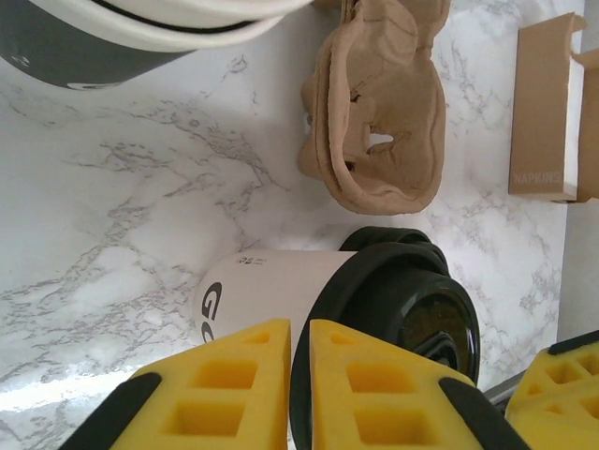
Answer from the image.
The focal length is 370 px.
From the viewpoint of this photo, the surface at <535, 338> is 0.550 metres away.
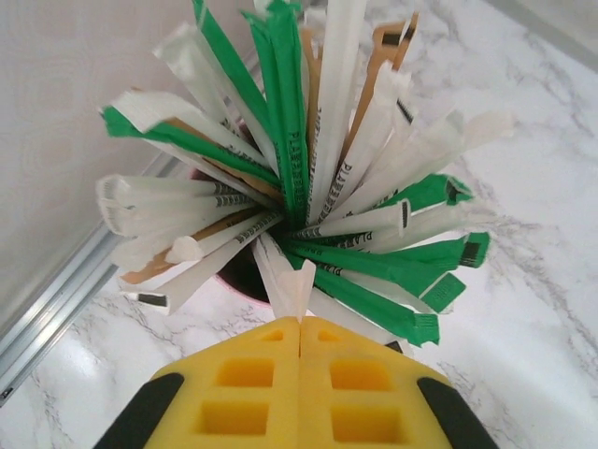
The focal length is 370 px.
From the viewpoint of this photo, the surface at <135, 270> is 0.127 metres away.
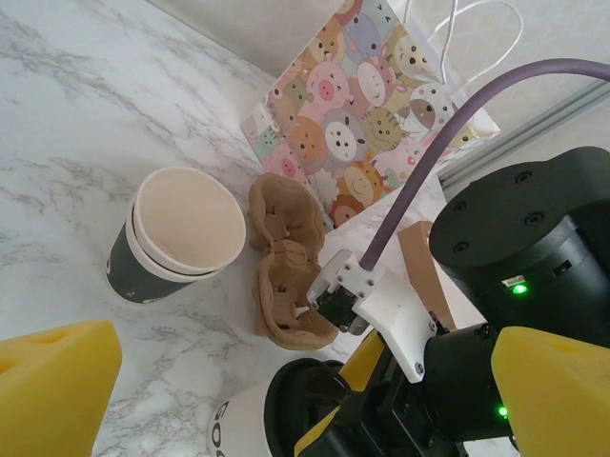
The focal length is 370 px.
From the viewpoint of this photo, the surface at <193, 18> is 0.602 metres away.
